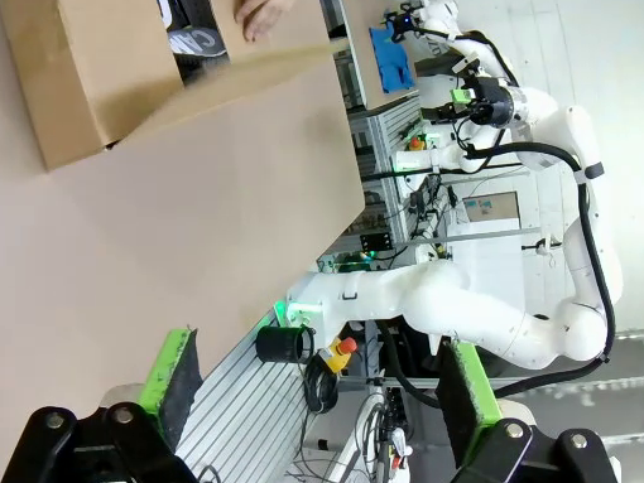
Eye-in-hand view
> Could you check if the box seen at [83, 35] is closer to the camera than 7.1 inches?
nope
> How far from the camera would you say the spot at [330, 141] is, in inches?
about 40.1 inches
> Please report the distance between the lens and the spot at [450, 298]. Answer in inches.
about 34.8 inches
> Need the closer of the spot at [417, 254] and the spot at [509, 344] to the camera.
the spot at [509, 344]
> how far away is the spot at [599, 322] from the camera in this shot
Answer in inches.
about 28.5 inches
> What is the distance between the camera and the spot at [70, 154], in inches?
about 14.6 inches
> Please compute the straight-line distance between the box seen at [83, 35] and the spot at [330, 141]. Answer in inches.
about 28.7 inches
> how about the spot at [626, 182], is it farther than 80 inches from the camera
yep
